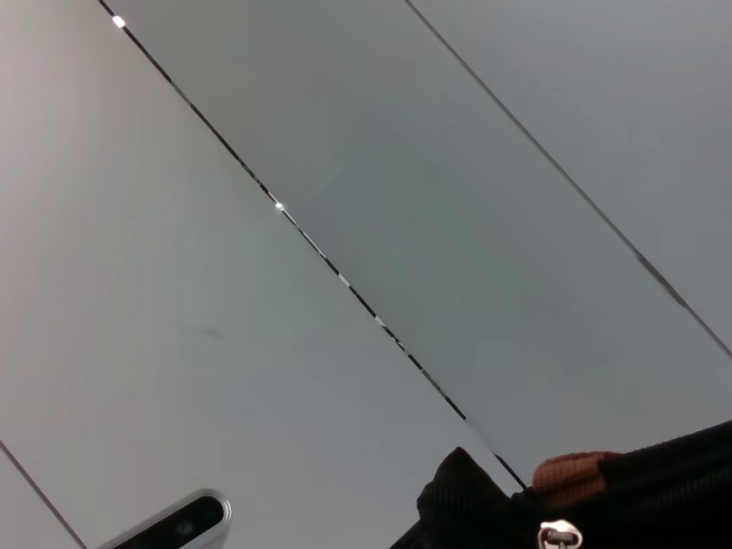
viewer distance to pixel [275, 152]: 30.8 inches
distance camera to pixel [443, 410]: 33.2 inches
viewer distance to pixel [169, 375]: 30.4 inches
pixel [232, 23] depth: 27.3 inches
